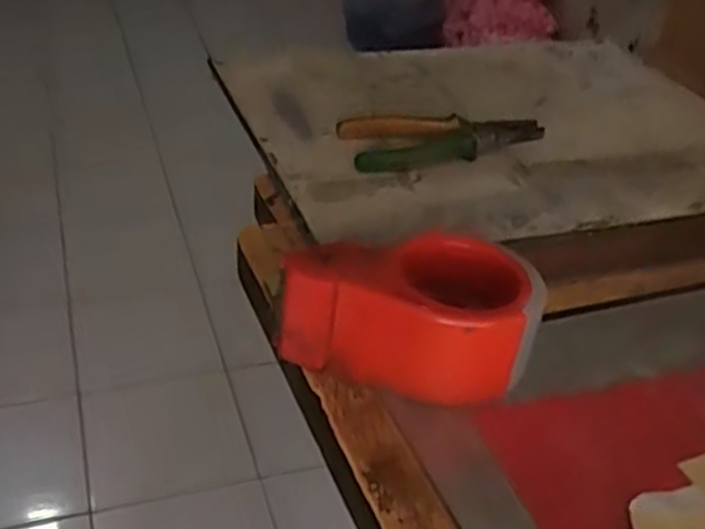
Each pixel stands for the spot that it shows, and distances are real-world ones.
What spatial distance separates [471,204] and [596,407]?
21.5cm

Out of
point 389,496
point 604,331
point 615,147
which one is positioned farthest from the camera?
point 615,147

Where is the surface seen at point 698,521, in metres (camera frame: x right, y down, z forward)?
(0.163, 0.121, 0.390)

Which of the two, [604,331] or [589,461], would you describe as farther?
[604,331]

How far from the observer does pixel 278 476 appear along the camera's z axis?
1490 mm

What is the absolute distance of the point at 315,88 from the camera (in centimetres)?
77.5

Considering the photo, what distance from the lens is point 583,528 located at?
38.4cm

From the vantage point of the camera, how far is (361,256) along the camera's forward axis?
1.493 ft

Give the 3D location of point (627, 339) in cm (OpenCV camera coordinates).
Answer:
(17.3, 4.7, 51.8)

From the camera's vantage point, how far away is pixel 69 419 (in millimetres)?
1509

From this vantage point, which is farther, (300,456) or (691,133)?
(300,456)

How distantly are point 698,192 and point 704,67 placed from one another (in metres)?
0.343

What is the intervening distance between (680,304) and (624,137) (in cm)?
25.0

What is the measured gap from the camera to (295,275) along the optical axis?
0.435 m

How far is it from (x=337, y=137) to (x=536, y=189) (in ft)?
0.561

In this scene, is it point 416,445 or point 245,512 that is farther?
point 245,512

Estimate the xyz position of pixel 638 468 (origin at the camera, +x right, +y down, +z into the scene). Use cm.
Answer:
(14.5, 10.3, 41.9)

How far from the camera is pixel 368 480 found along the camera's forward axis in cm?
40.7

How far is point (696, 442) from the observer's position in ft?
1.448

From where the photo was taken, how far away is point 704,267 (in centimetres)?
59.2

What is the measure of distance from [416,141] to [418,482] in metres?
0.350

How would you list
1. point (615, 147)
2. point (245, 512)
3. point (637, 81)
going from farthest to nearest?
point (245, 512) > point (637, 81) > point (615, 147)

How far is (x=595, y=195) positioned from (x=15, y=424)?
121.5cm
